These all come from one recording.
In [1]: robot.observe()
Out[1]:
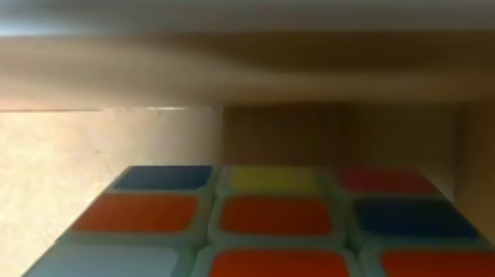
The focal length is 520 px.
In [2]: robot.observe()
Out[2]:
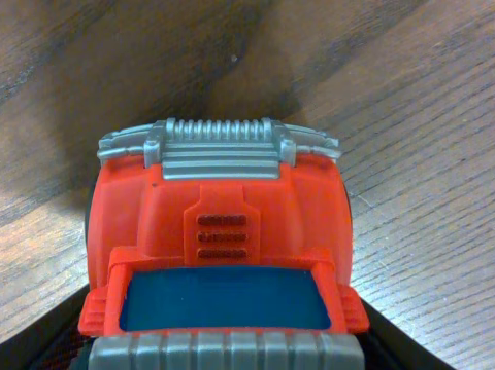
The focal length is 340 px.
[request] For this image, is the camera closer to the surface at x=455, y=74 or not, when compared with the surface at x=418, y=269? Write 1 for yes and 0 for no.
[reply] 1
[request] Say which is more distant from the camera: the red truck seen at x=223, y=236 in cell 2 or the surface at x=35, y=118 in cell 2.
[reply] The surface at x=35, y=118 in cell 2 is the farther one.
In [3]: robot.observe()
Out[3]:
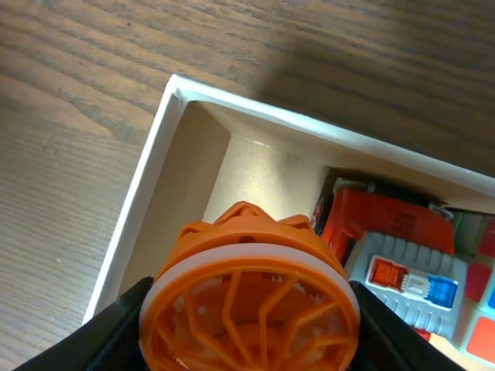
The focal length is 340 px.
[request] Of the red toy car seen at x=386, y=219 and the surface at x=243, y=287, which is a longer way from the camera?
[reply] It's the red toy car seen at x=386, y=219.
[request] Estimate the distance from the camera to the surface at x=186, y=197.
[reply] Roughly 14.2 centimeters from the viewpoint.
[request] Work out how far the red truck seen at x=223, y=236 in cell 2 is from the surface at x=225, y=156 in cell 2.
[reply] I get 1.7 centimeters.
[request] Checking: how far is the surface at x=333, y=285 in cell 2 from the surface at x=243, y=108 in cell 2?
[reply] About 5.4 centimeters, straight-line.
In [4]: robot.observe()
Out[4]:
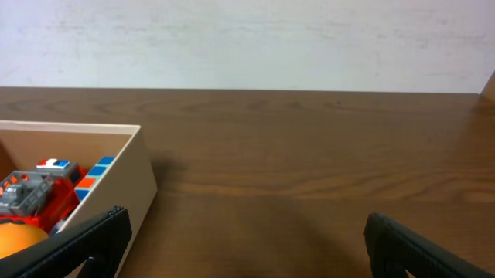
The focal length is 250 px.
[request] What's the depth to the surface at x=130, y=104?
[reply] Its depth is about 54.1 centimeters.
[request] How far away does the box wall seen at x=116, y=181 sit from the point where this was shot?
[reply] Estimated at 22.8 centimeters.
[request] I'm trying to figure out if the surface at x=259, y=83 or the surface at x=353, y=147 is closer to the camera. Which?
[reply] Looks like the surface at x=353, y=147.
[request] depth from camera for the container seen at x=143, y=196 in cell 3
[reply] It's 9.9 centimeters away.
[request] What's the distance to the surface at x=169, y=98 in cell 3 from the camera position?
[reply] 9.2 centimeters, roughly.
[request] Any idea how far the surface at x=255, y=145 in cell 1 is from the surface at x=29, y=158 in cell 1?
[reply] Looks like 6.5 centimeters.
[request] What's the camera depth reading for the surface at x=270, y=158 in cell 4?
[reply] The camera is 39.2 centimeters from the surface at x=270, y=158 in cell 4.
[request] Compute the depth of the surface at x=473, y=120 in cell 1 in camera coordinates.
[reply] That's 13.8 centimeters.
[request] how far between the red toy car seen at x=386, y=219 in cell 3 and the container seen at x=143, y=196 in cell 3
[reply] Roughly 9.7 centimeters in a straight line.
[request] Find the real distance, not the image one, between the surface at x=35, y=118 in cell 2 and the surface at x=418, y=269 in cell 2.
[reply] Roughly 13.5 centimeters.
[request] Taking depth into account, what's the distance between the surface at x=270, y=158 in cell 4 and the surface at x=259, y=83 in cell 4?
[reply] Somewhere around 25.8 centimeters.
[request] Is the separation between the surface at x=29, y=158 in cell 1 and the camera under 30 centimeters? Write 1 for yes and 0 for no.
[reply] 1
